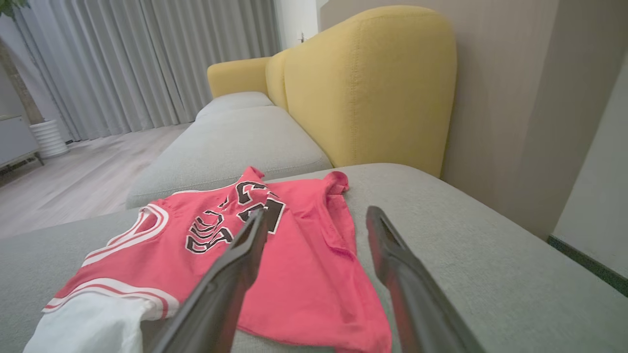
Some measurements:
What depth does the camera see the wall seen at (539, 97) at? A rough figure will do. It's about 47 cm away.
What's the distance from my viewpoint to the jersey seen at (304, 255)? A rough figure will do. The depth is 24 cm.
For this image, determine the depth of the point at (277, 100). A rough figure will do. The point at (277, 100) sits about 182 cm away.
Depth reading at the point at (504, 247)? A rough figure will do. That's 27 cm.
How far does the wall seen at (539, 97) sit from the jersey seen at (304, 255)? A rough figure will do. Roughly 57 cm in a straight line.
